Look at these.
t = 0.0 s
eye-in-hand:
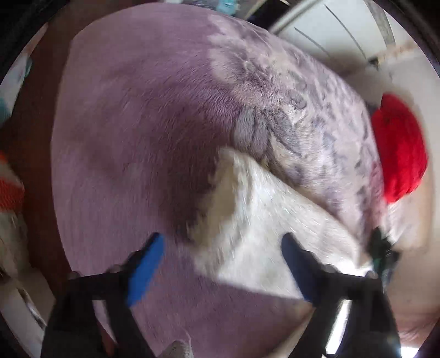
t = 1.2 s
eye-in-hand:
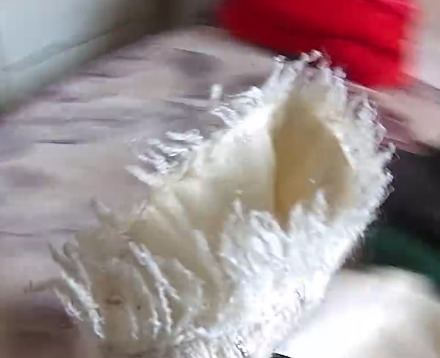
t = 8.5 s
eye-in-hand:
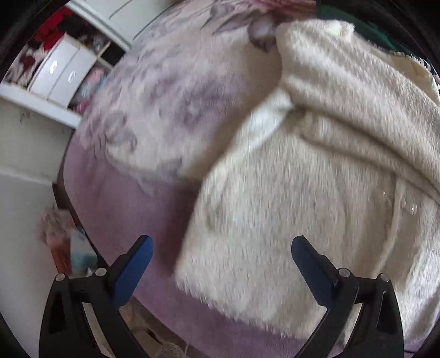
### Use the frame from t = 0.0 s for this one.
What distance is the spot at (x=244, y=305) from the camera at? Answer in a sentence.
The spot at (x=244, y=305) sits about 24.6 centimeters away.

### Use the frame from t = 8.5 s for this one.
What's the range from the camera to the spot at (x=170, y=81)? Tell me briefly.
Estimated at 27.2 centimeters.

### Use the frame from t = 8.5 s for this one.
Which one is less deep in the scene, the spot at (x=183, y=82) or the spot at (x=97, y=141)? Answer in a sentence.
The spot at (x=183, y=82) is nearer.

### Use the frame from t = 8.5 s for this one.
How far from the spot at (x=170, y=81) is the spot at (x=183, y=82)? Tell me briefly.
Best guess: 3.8 centimeters.

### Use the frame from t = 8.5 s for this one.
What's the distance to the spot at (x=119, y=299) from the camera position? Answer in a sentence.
I'd estimate 5.4 centimeters.

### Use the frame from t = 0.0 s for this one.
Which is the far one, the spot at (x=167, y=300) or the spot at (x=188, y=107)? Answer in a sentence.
The spot at (x=188, y=107) is deeper.

